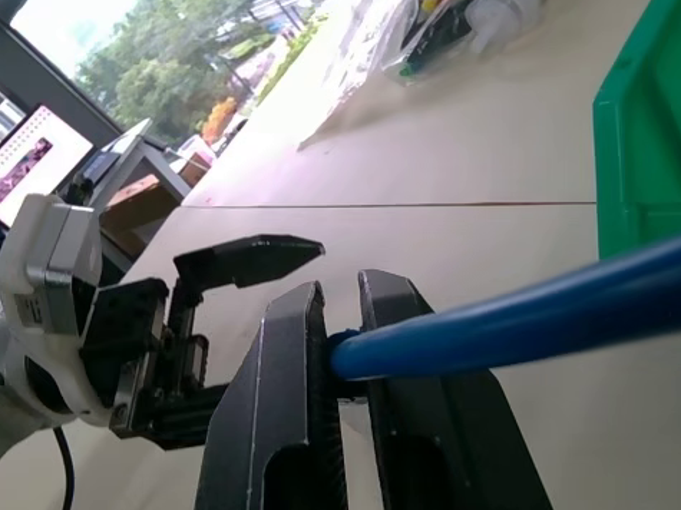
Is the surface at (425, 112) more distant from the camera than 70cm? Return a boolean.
false
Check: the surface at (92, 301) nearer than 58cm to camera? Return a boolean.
true
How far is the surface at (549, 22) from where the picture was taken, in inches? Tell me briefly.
Seen from the camera, the surface at (549, 22) lies at a depth of 18in.
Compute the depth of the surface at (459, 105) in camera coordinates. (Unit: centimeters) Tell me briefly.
The distance from the camera to the surface at (459, 105) is 44cm.
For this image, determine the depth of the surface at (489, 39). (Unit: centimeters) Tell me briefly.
The surface at (489, 39) lies at roughly 45cm from the camera.
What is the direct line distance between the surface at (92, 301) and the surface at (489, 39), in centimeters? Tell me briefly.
Between the surface at (92, 301) and the surface at (489, 39), the distance is 36cm.
